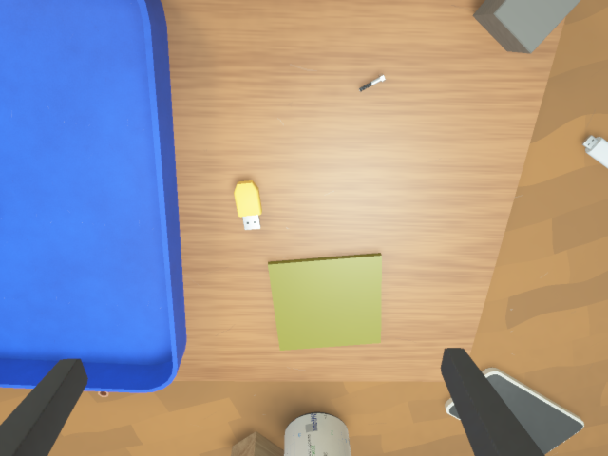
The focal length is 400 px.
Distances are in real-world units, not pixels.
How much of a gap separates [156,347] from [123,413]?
0.10 m

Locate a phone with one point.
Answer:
(531, 411)

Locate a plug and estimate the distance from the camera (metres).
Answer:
(248,203), 0.288 metres

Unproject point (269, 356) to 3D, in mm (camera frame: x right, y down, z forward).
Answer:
(-32, 119, 366)

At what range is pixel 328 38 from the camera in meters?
0.25

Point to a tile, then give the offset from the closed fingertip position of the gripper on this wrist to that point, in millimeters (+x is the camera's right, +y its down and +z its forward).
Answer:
[327,300], offset (30, 25, 226)

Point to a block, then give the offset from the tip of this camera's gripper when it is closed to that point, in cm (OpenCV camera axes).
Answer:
(522,21), offset (13.2, -15.1, 11.2)

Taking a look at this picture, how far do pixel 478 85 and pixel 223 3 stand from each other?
0.561 ft

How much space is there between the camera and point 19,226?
299 millimetres

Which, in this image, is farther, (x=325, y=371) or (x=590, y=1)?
(x=325, y=371)

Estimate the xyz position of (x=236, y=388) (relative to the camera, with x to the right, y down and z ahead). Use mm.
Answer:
(-66, 156, 386)

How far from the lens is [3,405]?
15.35 inches

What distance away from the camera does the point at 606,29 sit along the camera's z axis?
0.825 ft

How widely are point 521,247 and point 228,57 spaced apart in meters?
0.27

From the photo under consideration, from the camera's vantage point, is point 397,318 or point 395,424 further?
point 395,424

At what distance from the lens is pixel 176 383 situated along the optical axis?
1.252ft

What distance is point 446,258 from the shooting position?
12.71 inches

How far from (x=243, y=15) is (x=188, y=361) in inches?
11.46

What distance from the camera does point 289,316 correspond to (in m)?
0.34

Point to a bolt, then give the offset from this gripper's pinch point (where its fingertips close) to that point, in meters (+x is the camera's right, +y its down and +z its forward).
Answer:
[373,82], offset (0.056, -0.131, 0.150)

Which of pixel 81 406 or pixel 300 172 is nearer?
pixel 300 172

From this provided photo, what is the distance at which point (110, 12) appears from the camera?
237 millimetres

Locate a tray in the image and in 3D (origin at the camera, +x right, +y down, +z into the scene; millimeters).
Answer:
(88, 195), at (-157, -24, 289)
